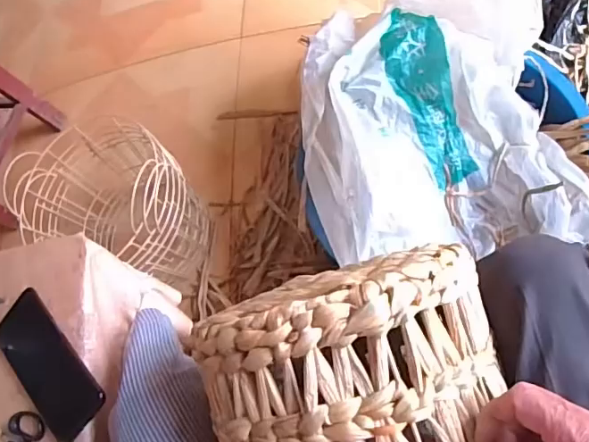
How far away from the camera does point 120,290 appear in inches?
23.26

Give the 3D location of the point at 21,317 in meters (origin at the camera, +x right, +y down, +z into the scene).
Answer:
(-0.301, 0.088, 0.540)

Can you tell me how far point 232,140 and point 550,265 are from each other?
75.0 centimetres

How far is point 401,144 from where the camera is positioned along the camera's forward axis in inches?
28.96

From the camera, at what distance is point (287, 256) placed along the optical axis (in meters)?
0.914

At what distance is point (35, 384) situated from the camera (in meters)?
0.507

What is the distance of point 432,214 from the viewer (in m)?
0.727

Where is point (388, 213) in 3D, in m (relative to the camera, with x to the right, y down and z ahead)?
(0.115, -0.010, 0.668)

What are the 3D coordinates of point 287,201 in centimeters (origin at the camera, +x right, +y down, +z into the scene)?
(-1.3, -3.5, 96.3)

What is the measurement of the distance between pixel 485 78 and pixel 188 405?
1.984 feet

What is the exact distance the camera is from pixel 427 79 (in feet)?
2.490

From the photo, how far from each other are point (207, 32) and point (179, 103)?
0.177 m

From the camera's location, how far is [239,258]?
957 mm

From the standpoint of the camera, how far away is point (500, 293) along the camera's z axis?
1.302 feet

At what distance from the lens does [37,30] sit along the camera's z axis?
135.1 centimetres
